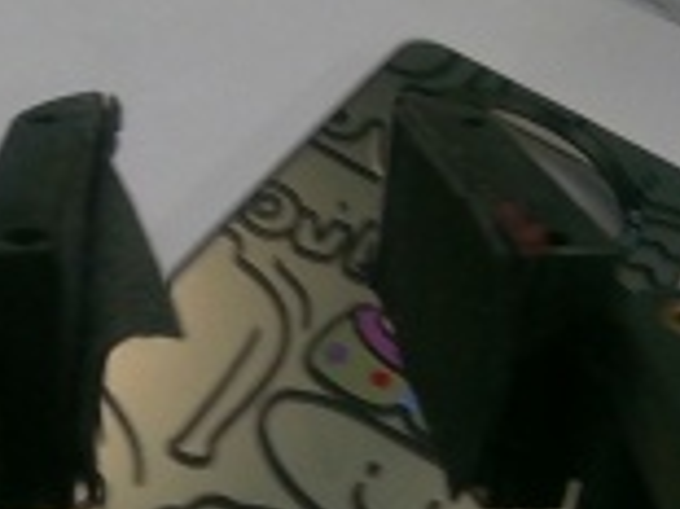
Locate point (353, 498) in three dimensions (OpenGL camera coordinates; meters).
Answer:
(0.001, -0.037, -0.146)

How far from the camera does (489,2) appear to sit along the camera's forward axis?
0.887 ft

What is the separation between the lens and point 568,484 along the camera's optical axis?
90 millimetres

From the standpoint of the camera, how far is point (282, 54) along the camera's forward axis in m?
0.23

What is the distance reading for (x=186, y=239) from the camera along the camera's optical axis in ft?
0.61

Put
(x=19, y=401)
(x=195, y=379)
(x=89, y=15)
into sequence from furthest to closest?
(x=89, y=15)
(x=195, y=379)
(x=19, y=401)

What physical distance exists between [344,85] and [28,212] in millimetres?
156

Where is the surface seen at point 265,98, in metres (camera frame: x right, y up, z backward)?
(-0.018, 0.036, -0.220)

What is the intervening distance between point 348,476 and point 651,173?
0.370ft

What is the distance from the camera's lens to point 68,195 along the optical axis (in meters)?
0.09

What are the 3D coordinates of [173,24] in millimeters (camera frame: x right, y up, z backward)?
(-41, 57, -230)

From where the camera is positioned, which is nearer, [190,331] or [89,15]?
[190,331]

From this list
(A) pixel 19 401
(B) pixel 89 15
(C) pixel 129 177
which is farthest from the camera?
(B) pixel 89 15

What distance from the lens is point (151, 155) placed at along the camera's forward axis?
0.651 feet

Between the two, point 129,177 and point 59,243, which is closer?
point 59,243

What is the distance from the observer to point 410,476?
0.15 m

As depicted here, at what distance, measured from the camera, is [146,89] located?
0.21 m

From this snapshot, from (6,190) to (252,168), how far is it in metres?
0.12

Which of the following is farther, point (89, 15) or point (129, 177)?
point (89, 15)

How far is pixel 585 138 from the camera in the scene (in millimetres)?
225

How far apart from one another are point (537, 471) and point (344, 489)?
0.06 meters
